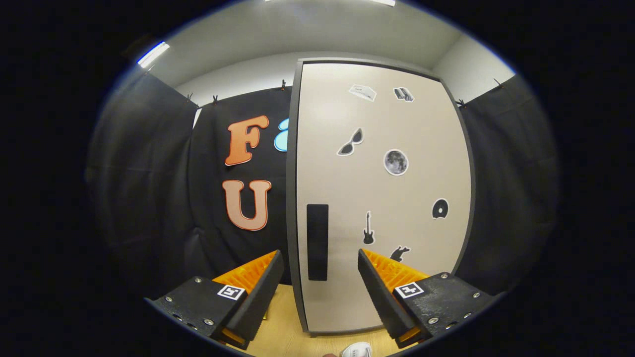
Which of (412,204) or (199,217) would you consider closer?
(412,204)

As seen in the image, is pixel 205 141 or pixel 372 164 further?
pixel 205 141

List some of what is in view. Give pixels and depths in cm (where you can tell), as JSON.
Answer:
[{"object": "closed shoe cabinet door", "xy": [382, 198], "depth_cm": 23.8}, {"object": "wooden floor", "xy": [283, 322]}]

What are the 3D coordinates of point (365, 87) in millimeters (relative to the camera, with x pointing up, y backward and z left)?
(211, -246, -82)

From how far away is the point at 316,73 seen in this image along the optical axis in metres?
0.26

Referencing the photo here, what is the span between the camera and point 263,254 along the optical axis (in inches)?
29.58

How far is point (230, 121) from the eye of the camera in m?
0.81

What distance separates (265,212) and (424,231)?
695 millimetres

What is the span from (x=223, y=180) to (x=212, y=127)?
0.43 meters

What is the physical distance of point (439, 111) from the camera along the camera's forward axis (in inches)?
9.32

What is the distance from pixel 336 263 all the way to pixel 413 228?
14.5 cm

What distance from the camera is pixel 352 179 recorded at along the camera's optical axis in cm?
24.1

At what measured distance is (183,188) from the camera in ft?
2.26

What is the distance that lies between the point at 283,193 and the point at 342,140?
56.4 centimetres

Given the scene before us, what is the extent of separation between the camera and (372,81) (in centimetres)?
24.6

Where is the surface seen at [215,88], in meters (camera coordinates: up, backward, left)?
(0.926, -0.888, 0.898)

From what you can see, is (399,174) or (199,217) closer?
(399,174)

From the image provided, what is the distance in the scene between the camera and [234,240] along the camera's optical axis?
2.548ft
